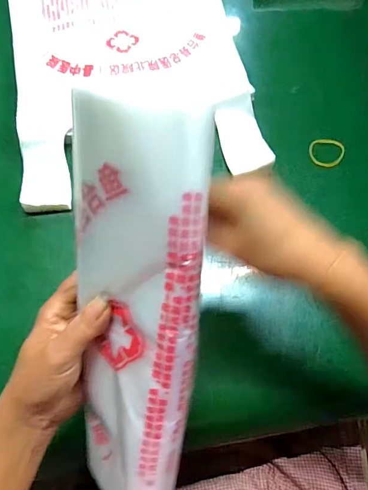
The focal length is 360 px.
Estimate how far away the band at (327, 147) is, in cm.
48.2
